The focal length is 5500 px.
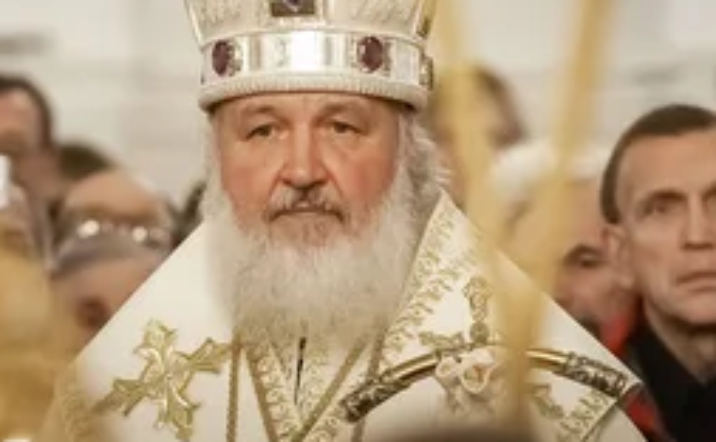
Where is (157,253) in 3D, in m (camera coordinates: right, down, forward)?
(-0.27, 0.04, 7.34)

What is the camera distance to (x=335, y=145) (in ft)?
19.2

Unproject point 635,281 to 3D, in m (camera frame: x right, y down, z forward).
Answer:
(0.34, 0.08, 6.84)

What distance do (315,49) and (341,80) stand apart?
71 mm

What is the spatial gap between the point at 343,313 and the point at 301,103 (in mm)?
227

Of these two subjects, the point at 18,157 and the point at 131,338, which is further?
the point at 18,157

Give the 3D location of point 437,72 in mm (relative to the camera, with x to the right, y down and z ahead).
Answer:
(101, -189, 7004)

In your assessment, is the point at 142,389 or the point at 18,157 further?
the point at 18,157

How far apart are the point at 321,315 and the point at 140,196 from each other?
80.0 inches

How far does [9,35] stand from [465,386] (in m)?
4.31

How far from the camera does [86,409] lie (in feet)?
19.6

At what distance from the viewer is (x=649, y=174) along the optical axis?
6.89m

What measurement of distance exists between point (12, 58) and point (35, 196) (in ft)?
7.20

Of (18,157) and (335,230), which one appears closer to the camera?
(335,230)

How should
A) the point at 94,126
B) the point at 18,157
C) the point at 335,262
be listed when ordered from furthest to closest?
the point at 94,126, the point at 18,157, the point at 335,262

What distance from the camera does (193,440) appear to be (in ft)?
19.4

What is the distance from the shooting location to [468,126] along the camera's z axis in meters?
6.50

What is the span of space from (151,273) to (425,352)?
91 centimetres

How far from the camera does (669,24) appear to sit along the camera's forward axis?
30.1 ft

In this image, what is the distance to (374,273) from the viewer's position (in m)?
5.86

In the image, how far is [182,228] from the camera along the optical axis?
7518 mm

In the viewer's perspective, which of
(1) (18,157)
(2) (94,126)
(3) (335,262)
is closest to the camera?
(3) (335,262)

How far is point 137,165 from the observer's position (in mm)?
9146
